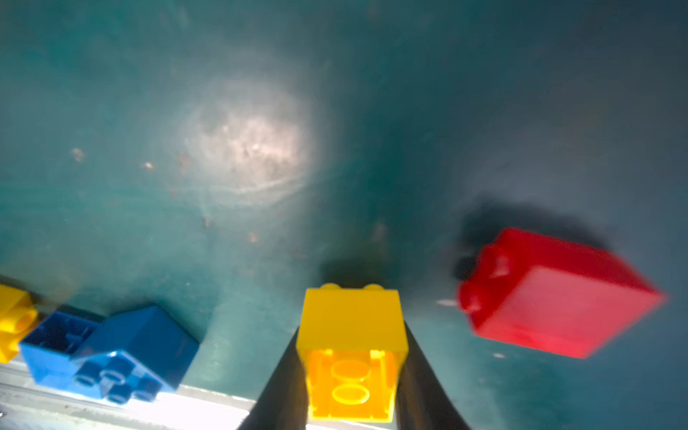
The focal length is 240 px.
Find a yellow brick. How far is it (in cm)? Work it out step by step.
Position in the image: (352, 344)
Endpoints: (298, 351), (407, 354)
Apparent span = √((407 - 298)² + (354 - 351)²) = 109 px
Actual span ≈ 3.3 cm
Depth = focal length · actual span / apparent span = 240 · 3.3 / 109 = 7.3 cm
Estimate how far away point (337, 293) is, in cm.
8.2
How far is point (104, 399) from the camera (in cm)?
10.5
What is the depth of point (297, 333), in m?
0.08
